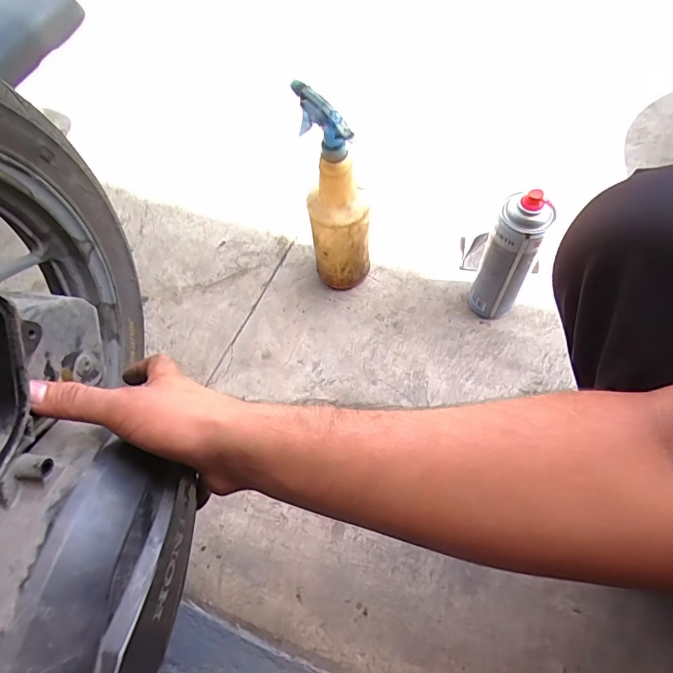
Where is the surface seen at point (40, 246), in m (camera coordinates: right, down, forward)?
(-0.289, -0.088, 0.452)

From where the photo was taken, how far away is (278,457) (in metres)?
0.263

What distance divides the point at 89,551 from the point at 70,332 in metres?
0.147

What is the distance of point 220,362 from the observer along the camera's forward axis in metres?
0.671

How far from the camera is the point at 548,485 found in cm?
22.6

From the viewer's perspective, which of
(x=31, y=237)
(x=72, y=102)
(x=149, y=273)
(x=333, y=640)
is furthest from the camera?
(x=72, y=102)

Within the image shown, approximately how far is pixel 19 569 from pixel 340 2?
431mm

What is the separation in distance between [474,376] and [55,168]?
1.765 ft

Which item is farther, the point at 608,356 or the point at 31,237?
the point at 31,237

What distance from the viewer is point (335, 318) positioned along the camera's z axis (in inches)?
27.55

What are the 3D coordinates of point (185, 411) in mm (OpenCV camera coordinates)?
(-88, 44, 271)

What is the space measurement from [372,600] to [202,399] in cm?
38.1

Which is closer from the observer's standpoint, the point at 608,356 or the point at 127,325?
the point at 608,356

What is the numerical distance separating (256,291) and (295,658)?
48.2 centimetres

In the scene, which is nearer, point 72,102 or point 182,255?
point 182,255

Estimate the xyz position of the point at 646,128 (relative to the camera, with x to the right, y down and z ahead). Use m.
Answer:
(0.543, -0.364, 0.812)

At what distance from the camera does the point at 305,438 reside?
261mm

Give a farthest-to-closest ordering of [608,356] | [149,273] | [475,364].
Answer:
1. [149,273]
2. [475,364]
3. [608,356]

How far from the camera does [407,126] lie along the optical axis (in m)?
0.532

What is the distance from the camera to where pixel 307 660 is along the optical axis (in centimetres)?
50.5

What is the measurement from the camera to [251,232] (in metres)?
0.766

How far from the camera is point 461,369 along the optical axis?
651mm

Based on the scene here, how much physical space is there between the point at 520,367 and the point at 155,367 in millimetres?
490
